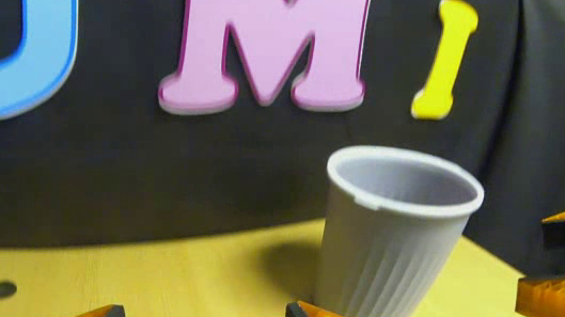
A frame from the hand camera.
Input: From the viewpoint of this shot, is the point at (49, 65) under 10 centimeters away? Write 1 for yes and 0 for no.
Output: 0
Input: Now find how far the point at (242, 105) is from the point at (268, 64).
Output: distance from the point at (268, 64) to the point at (242, 105) is roughly 7.0 centimeters
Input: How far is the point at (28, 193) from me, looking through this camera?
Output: In camera coordinates, the point at (28, 193) has a depth of 37.2 centimeters.
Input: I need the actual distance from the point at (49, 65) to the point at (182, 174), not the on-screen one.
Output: The estimated distance from the point at (182, 174) to the point at (49, 65) is 24.1 centimeters.
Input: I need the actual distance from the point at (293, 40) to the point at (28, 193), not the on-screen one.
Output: The estimated distance from the point at (28, 193) to the point at (293, 40) is 43.6 centimeters.
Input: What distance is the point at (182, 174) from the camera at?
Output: From the viewpoint of this photo, the point at (182, 174) is 45.4 centimeters away.
